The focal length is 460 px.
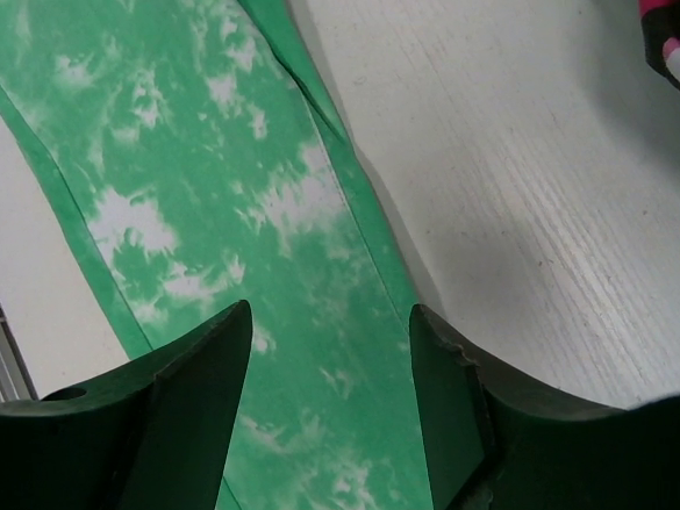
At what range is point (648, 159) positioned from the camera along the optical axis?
0.720 ft

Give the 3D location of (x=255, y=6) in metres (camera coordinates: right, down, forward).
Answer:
(-0.050, -0.146, 0.269)

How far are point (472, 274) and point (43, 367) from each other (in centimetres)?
34.7

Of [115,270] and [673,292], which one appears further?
[115,270]

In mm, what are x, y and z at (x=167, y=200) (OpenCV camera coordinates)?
(-115, -36, 306)

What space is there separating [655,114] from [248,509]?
1.085 ft

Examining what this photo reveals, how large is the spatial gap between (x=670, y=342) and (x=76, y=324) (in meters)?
0.394

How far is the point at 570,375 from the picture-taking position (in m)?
0.234

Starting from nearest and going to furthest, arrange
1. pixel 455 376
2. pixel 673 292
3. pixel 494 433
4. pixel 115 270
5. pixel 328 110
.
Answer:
pixel 494 433 → pixel 455 376 → pixel 673 292 → pixel 328 110 → pixel 115 270

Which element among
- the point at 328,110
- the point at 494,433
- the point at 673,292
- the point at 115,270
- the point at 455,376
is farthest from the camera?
the point at 115,270

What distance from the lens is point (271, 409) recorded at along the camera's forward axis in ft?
0.936

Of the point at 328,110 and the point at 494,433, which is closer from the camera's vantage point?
the point at 494,433

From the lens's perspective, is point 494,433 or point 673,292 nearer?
point 494,433

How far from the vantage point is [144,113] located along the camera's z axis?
306mm

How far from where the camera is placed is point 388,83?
26.4 centimetres

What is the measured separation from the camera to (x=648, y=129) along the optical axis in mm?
219

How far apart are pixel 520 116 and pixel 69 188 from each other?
1.031ft

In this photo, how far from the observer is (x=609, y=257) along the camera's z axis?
0.742 ft

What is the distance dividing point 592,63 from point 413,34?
0.314 feet

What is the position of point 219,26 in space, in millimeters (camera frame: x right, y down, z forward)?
(-70, -133, 266)

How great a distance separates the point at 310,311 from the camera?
0.274 meters

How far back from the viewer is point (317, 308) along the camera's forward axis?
0.273m

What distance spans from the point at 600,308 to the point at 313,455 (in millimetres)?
185
